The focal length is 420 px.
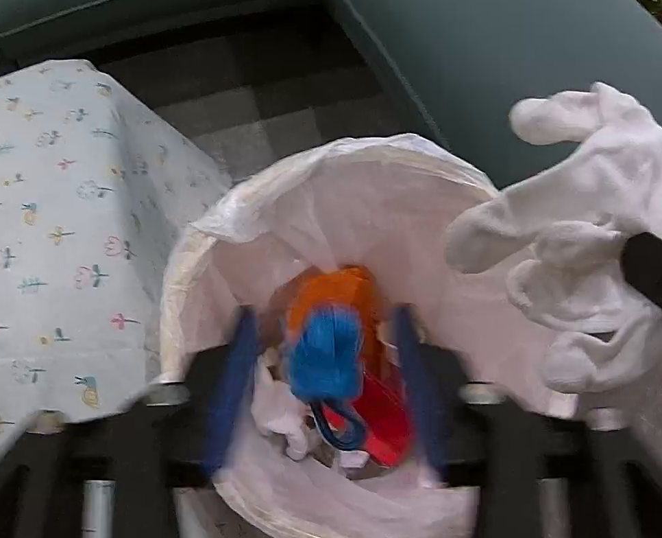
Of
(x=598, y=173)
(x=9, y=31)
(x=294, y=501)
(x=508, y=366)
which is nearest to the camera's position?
(x=598, y=173)

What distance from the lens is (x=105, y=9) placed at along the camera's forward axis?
576 mm

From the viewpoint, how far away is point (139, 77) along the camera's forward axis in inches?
34.46

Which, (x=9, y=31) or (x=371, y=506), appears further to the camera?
(x=9, y=31)

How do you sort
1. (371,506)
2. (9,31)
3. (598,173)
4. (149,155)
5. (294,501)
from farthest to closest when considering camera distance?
(9,31), (149,155), (371,506), (294,501), (598,173)

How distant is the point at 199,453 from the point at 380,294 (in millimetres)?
345

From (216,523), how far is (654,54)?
91.0 centimetres

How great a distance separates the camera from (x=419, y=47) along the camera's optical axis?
50.9 cm

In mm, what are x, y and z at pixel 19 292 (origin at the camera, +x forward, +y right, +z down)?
(224, -205, 24)

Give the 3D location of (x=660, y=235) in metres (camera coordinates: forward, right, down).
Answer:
(0.109, 0.110, -0.006)

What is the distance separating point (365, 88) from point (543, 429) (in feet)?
3.272

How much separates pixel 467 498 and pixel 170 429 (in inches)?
7.96

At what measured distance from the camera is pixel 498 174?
45.3cm

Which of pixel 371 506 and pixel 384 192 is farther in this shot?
pixel 384 192

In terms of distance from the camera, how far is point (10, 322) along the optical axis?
8.48 inches

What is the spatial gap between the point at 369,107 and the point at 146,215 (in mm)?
747

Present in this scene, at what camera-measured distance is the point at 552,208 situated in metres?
0.121

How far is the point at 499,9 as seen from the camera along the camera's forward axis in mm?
496

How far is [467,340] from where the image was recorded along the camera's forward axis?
352 millimetres

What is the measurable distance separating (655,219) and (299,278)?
0.945ft

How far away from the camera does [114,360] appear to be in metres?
0.220

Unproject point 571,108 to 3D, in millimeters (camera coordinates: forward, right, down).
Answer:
(128, 89, -55)

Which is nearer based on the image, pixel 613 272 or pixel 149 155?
pixel 613 272
